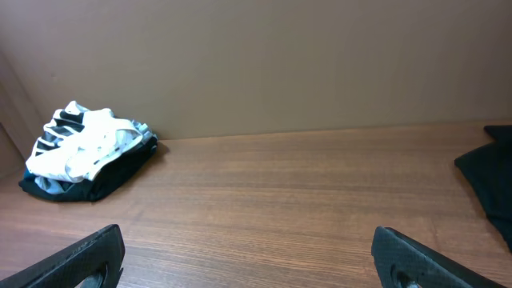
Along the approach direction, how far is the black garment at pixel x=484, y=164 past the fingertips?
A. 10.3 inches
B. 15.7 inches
A

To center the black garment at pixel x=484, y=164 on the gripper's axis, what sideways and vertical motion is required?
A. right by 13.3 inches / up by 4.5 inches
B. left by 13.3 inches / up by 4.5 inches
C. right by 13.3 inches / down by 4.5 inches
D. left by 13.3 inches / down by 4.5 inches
C

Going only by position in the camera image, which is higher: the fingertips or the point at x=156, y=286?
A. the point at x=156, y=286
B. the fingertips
B

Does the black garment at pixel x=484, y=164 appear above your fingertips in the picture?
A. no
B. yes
B

